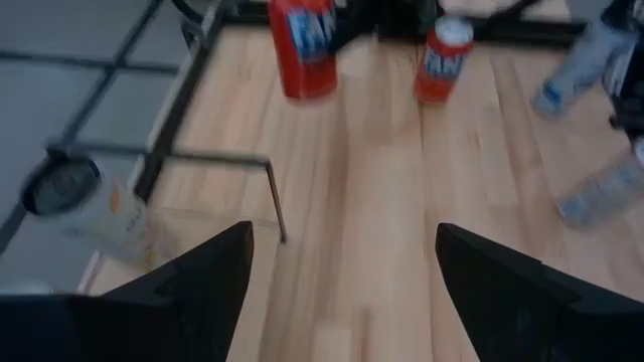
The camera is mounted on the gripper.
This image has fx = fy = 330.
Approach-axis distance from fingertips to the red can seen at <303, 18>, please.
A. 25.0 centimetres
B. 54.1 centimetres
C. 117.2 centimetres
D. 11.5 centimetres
A
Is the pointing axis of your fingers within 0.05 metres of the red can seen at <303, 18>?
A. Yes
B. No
B
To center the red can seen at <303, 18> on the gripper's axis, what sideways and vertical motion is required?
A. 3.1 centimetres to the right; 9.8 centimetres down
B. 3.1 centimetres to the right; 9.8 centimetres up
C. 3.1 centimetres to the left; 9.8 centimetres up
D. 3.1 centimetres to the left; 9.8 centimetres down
C
